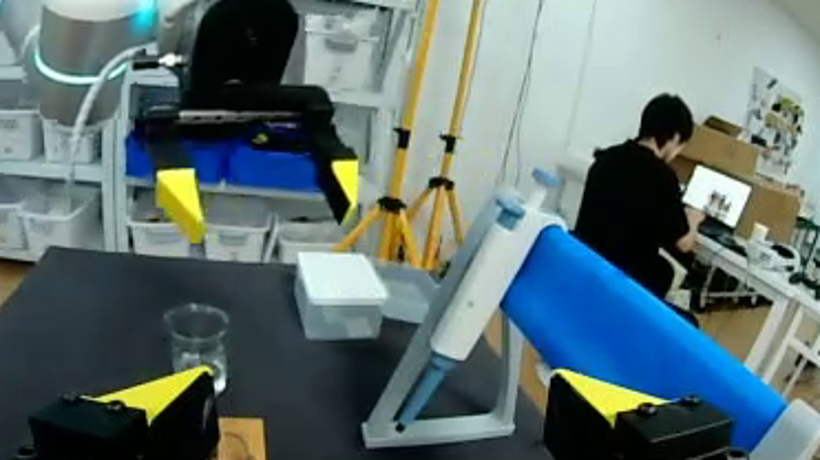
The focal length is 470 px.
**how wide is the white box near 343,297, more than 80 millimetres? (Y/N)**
Y.

